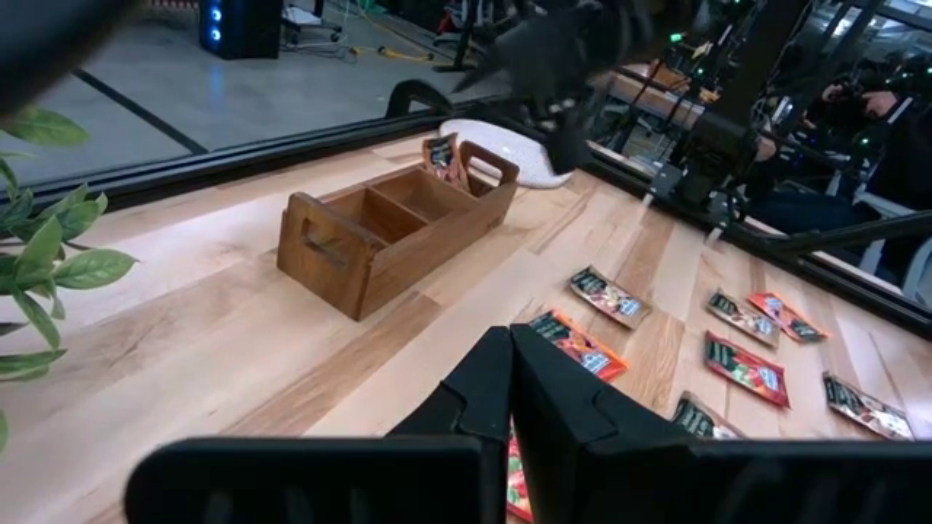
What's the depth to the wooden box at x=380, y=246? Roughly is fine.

12 in

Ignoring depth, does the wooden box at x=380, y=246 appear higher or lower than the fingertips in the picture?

higher

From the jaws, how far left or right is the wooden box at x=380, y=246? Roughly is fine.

left by 3 in

